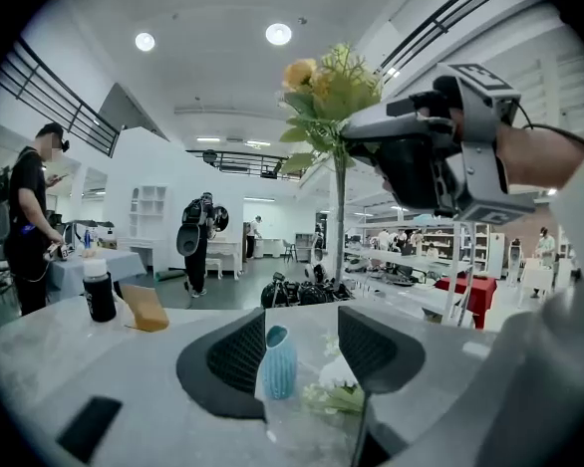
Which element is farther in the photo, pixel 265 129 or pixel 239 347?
pixel 265 129

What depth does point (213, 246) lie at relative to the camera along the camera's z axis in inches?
111.68

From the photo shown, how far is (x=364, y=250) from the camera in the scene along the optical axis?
2.292 m

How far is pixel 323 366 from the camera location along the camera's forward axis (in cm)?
22.8

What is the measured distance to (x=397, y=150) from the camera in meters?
0.117

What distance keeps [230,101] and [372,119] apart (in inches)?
266.50

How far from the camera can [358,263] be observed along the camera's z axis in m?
2.477

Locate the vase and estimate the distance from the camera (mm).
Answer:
[278,362], 159 mm

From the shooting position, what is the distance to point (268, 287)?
5.593 ft

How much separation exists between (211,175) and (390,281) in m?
4.021

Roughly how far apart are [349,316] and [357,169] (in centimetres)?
392.1

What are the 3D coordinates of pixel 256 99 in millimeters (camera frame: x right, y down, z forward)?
(-1345, -4828, 4309)

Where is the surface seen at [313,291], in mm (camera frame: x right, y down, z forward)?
(228, 631, 1566)

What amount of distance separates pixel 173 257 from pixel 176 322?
3.297m

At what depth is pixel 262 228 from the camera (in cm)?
523.3

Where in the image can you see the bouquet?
(322, 88)

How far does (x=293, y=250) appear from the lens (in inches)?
204.91

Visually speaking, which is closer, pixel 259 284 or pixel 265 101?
pixel 259 284

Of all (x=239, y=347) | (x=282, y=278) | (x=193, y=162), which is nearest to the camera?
(x=239, y=347)
